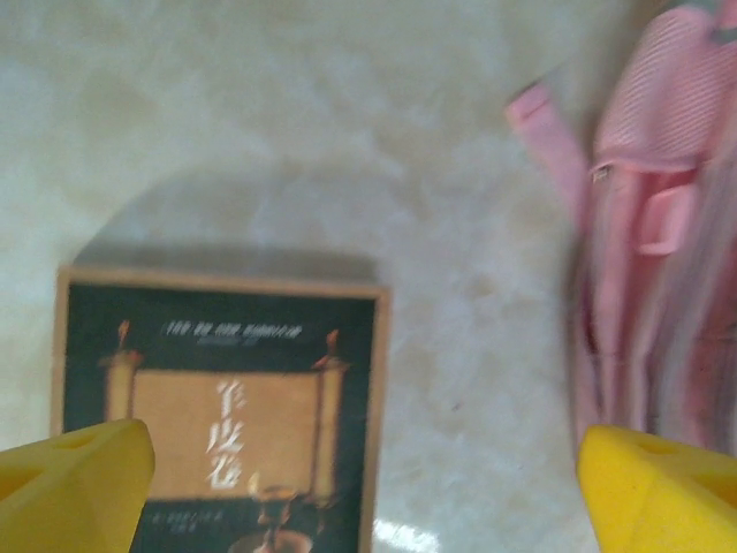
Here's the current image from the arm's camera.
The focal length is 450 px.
the surface at column 397, row 325 z distance from camera: 9.5 inches
the surface at column 608, row 469 z distance from camera: 3.3 inches
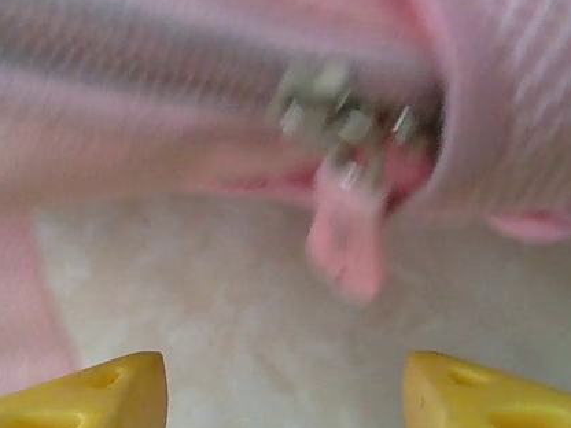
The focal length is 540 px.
the surface at column 389, row 421 z distance from camera: 7.7 inches
the surface at column 562, row 408 z distance from camera: 2.9 inches
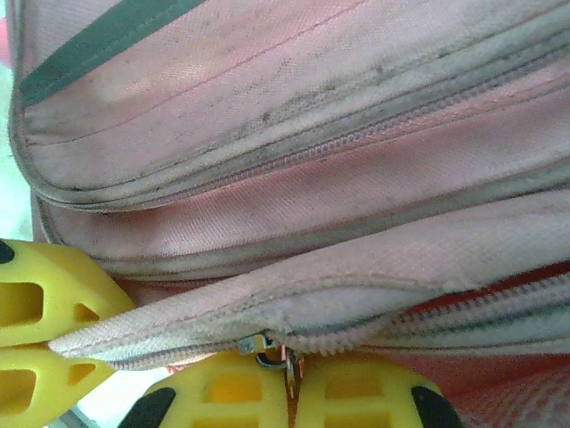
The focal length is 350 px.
the surface at column 24, row 295 z distance from camera: 3.5 inches
the surface at column 468, row 325 z distance from camera: 2.7 inches
